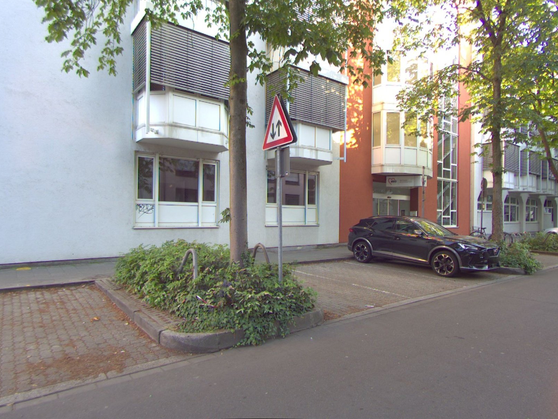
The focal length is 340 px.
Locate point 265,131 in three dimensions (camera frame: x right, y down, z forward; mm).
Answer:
(-217, -1154, 5269)

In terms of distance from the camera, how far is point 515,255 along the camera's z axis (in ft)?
35.0

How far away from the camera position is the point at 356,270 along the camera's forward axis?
30.6 ft

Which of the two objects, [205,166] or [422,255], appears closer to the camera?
[422,255]

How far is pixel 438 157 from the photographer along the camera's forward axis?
2186cm

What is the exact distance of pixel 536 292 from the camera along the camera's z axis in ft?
23.8

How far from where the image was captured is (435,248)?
32.0 feet

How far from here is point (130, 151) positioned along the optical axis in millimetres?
9527

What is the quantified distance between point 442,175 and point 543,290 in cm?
1563

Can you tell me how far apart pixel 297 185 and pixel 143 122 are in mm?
9058

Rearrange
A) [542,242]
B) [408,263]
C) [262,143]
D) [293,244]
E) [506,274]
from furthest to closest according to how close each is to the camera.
[542,242] > [293,244] > [408,263] > [506,274] > [262,143]

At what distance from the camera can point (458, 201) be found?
75.2 ft

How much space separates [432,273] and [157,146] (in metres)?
8.51

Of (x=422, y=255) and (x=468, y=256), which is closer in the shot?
(x=468, y=256)

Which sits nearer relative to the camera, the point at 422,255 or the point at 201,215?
the point at 422,255

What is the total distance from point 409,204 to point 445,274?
442 inches

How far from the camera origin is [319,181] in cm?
1439

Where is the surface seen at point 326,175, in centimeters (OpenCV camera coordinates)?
(199, -139, 1463)

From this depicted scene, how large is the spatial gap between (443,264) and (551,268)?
4.03 metres

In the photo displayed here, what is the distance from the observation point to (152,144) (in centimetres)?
996

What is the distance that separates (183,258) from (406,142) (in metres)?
18.0

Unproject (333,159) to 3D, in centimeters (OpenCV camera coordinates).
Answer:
(232, -208, 1490)

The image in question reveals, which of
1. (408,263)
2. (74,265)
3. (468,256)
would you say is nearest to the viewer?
(74,265)
